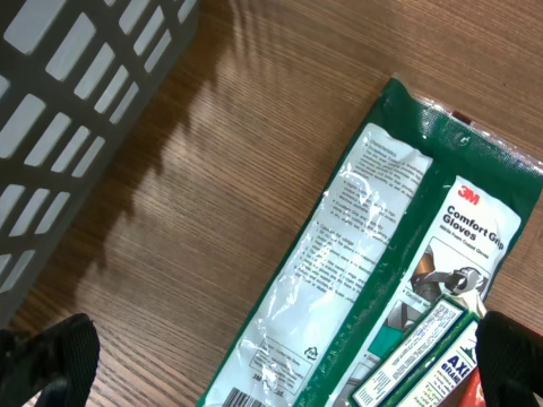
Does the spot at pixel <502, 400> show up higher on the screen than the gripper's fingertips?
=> no
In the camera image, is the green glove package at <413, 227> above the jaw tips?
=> yes
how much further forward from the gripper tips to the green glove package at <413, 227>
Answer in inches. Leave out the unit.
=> 5.5
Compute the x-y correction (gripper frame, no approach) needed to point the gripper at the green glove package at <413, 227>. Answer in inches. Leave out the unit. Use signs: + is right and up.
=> +3.2, -1.9
